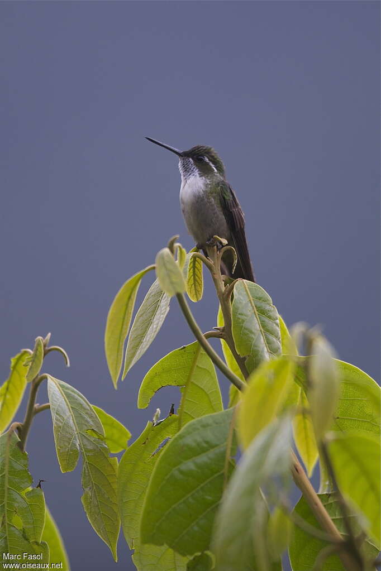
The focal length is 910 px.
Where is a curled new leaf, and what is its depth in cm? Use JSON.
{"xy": [120, 322], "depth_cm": 49.0}
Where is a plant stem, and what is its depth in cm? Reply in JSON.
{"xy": [224, 306], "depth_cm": 55.3}
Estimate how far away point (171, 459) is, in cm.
46.8
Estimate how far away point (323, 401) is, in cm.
39.5
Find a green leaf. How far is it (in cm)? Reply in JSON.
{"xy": [92, 454], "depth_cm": 58.1}
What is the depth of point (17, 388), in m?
0.593
